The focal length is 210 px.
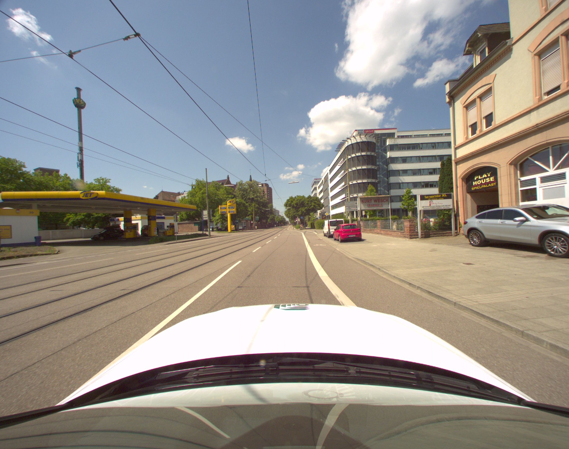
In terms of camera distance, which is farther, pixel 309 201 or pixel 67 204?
pixel 309 201

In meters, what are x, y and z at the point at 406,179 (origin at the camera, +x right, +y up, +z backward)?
(28.30, 10.43, -51.08)

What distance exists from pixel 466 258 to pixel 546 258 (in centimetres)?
183

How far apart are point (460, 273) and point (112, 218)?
2691 inches

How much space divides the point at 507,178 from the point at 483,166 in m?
1.84

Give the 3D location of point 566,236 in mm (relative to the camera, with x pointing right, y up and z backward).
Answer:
(7865, -356, -6026)

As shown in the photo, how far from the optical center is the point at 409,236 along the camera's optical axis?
1431 cm

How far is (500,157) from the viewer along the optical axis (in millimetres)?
10792

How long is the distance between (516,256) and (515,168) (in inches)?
244

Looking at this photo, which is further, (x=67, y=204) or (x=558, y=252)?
(x=67, y=204)

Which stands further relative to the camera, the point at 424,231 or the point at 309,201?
the point at 309,201

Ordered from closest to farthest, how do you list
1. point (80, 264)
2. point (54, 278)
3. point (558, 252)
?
point (558, 252) < point (54, 278) < point (80, 264)

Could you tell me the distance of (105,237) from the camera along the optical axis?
32506 millimetres

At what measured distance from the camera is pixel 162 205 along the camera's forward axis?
3077cm

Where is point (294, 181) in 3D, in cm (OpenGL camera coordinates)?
(96, 658, -3384)

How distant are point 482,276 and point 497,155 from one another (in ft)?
31.9

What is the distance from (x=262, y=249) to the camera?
44.4 ft

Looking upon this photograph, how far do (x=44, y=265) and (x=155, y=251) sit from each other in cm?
530

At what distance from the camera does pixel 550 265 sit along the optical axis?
18.3 ft

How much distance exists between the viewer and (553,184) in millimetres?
8821

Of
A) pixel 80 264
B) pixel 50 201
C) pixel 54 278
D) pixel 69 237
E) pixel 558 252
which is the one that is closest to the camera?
pixel 558 252

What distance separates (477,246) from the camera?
357 inches

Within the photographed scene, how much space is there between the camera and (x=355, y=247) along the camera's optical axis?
12714 millimetres
